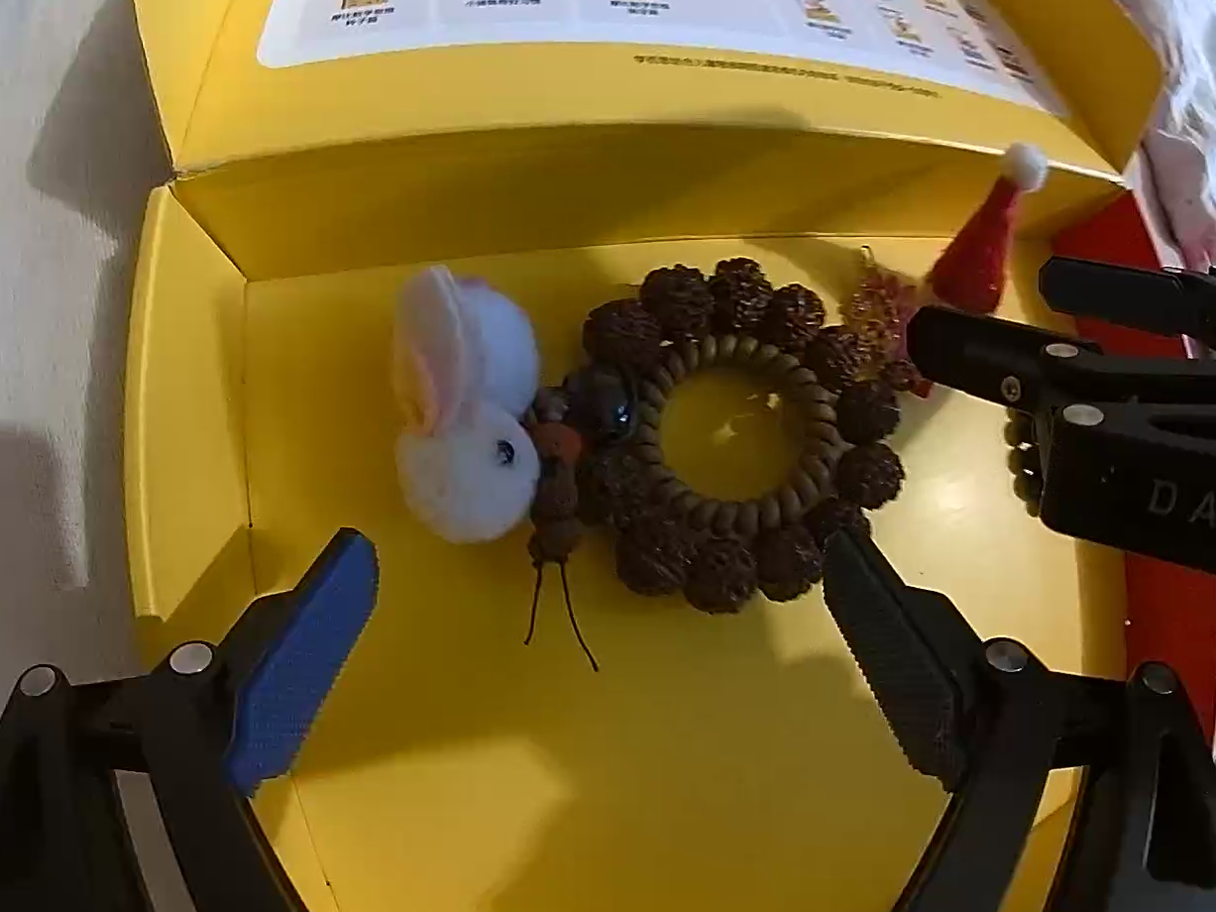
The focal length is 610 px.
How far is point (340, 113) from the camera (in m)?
0.117
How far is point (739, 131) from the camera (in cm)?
13.6
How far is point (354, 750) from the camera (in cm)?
12.8
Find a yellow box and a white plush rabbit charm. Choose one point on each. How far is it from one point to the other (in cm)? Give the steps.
Yellow box: at (698, 823), depth ≈ 13.5 cm
White plush rabbit charm: at (467, 367), depth ≈ 10.7 cm
Offset in the image plane ≈ 13.8 cm
Depth offset = 13.5 − 10.7 = 2.8 cm
Straight-line distance = √(offset in the image plane² + depth offset²) = √(13.8² + 2.8²) = 14.1 cm
